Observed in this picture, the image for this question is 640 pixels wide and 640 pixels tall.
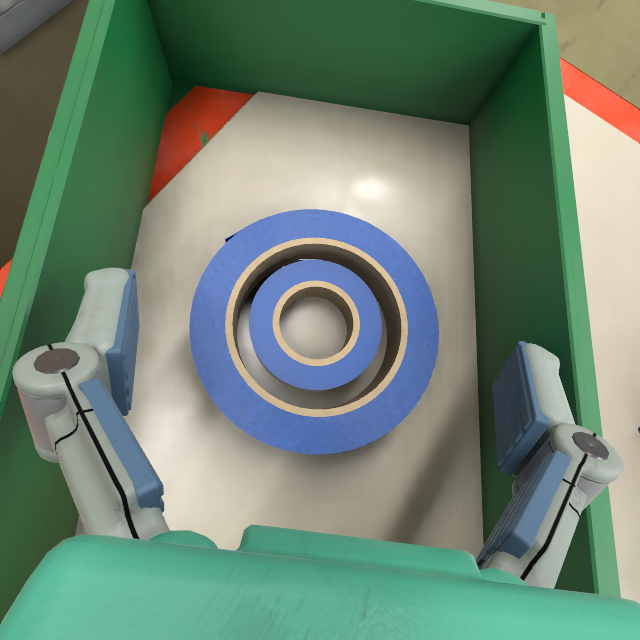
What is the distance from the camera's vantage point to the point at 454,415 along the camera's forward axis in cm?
18.4

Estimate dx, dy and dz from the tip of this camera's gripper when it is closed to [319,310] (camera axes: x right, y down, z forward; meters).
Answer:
(-0.003, -0.010, 0.061)

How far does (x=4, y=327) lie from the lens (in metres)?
0.110

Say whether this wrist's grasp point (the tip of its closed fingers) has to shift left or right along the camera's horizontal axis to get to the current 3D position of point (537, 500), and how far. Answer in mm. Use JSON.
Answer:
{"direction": "right", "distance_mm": 39}

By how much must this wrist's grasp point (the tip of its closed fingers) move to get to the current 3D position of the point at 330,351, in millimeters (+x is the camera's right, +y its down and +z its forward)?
(2, 11, 57)

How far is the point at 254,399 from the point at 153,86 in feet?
0.545

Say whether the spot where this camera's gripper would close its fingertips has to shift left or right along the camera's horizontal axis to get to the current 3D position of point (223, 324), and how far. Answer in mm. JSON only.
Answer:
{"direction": "left", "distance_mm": 45}

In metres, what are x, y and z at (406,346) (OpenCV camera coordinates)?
(0.039, 0.012, 0.166)

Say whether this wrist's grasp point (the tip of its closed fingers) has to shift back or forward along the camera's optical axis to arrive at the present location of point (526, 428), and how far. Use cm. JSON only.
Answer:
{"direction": "back", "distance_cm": 3.1}

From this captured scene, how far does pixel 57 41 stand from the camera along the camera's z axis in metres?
1.230

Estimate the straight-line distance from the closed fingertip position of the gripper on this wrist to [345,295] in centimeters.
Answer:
5.1

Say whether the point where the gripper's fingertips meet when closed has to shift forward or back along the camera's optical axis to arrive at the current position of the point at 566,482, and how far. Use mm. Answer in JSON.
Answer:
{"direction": "back", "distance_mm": 50}

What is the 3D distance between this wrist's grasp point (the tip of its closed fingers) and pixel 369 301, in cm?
5.5

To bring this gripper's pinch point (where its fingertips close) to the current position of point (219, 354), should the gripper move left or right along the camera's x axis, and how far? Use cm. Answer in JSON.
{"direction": "left", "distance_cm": 4.6}

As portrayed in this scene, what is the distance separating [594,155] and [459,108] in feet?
0.321

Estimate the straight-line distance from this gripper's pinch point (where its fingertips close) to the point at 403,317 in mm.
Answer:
56

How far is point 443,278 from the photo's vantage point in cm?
20.1

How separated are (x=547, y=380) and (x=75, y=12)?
1.828 meters

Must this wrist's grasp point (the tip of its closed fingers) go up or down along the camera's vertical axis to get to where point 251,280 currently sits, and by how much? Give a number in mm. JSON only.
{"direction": "up", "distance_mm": 24}

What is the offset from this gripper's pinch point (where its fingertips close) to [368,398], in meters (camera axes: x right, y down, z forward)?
(0.018, 0.029, 0.032)
